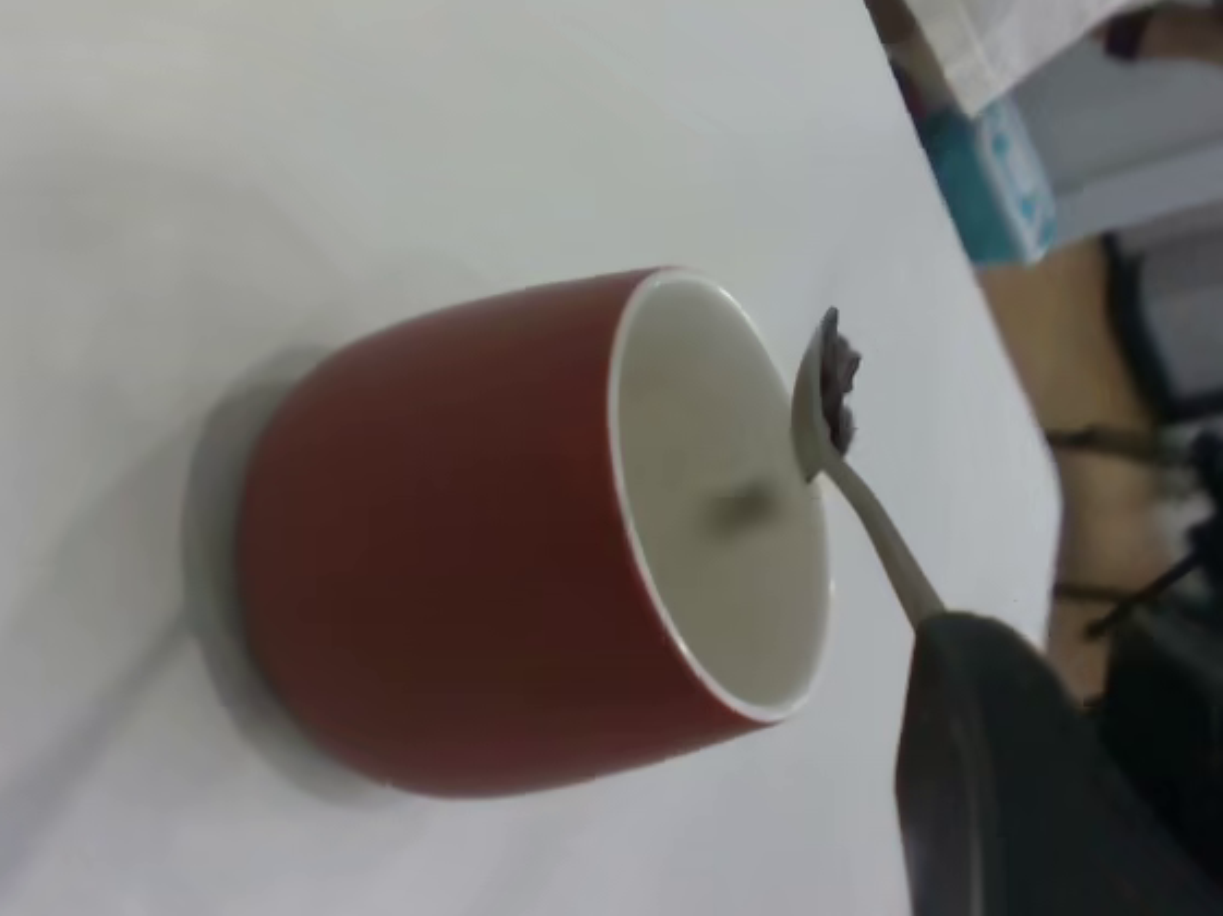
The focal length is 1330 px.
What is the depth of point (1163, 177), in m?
1.407
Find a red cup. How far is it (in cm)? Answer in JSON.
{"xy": [504, 589], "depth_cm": 20.5}
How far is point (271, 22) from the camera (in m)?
0.300
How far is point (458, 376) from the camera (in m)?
0.215
